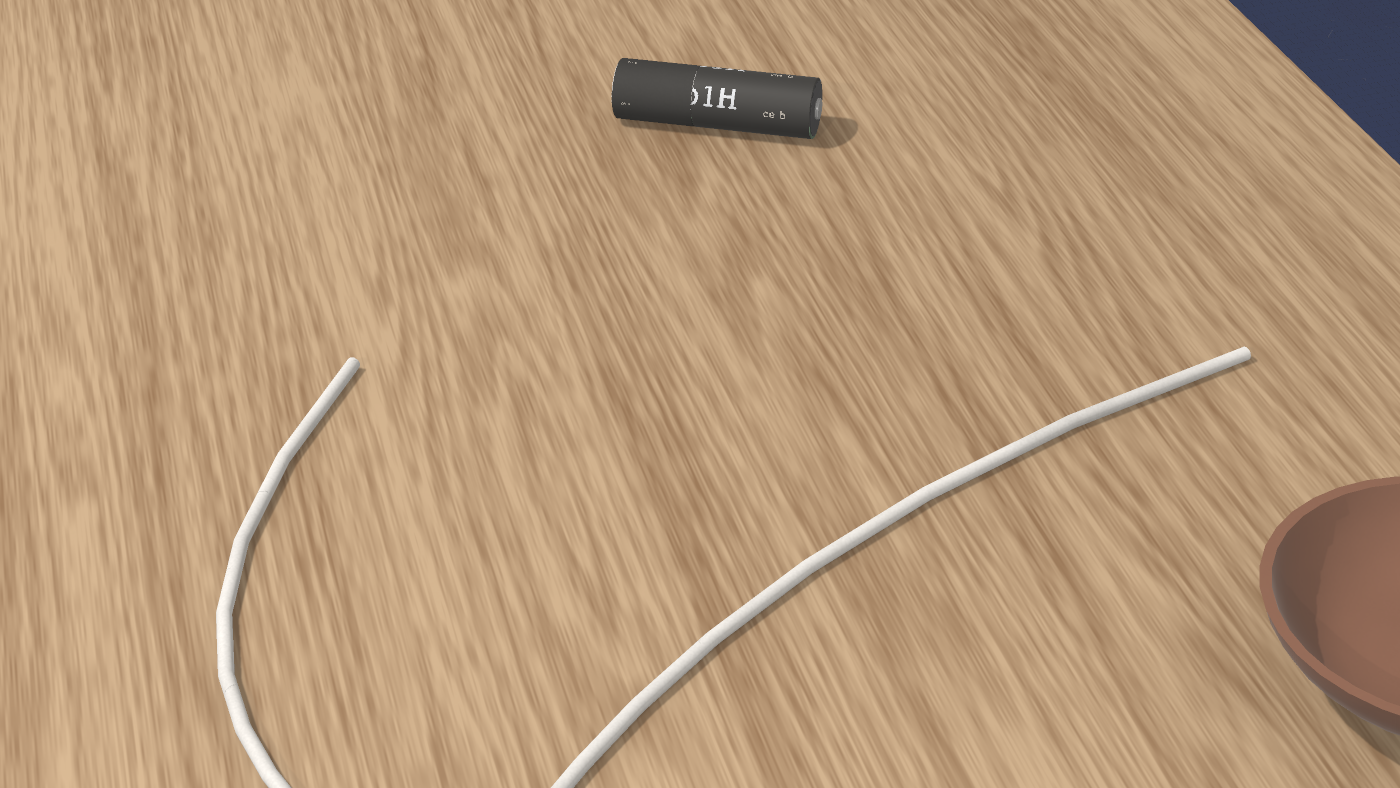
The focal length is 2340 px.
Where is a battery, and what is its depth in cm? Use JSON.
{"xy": [717, 98], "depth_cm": 79.6}
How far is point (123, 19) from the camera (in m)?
0.889
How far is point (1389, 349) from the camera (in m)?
0.694
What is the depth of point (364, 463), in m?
0.662
